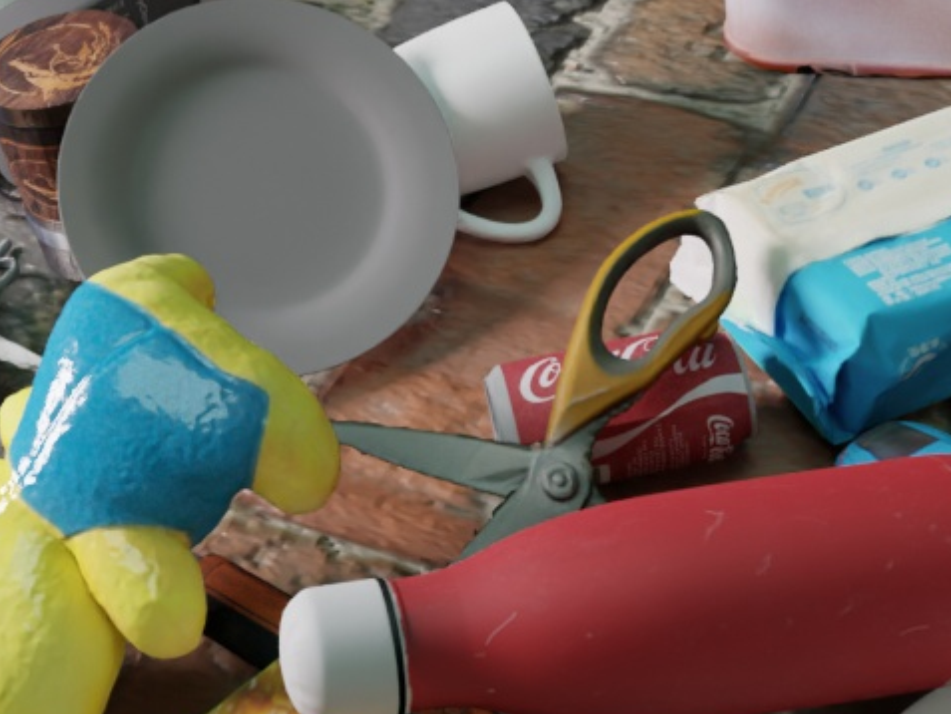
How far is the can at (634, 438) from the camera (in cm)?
71.4
